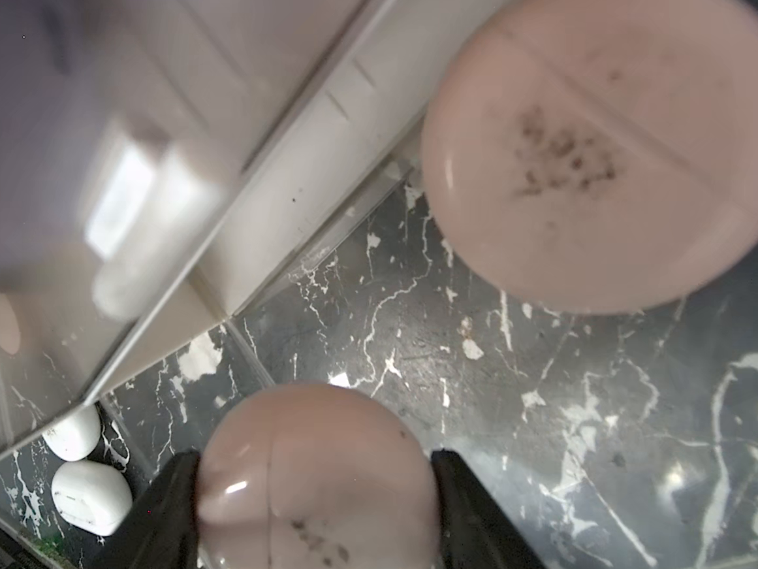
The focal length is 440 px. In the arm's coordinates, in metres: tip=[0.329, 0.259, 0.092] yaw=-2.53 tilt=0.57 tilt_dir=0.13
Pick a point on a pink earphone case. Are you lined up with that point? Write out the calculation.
Pink earphone case: at (313, 498)
Spot straight below the gripper: (318, 471)
Gap right in the image ≈ 0.009 m
Gap up in the image ≈ 0.011 m, ignoring height (the point only appears below the landing spot because of the viewpoint)
Image right, in the arm's axes = (cos(yaw), sin(yaw)) = (cos(-2.53), sin(-2.53)) = (-0.819, -0.574)
Image up, in the arm's axes = (-sin(yaw), cos(yaw)) = (0.574, -0.819)
Move = gap right × image right + gap up × image up = 0.009 × (-0.819, -0.574) + 0.011 × (0.574, -0.819) = (-0.001, -0.014) m
Target = tip + move = (0.329, 0.259) + (-0.001, -0.014) = (0.328, 0.245) m
Length of the move = √((-0.001)² + (-0.014)²) = 0.014 m
Lined up (within 0.02 m)? 0.014 < 0.02, so yes
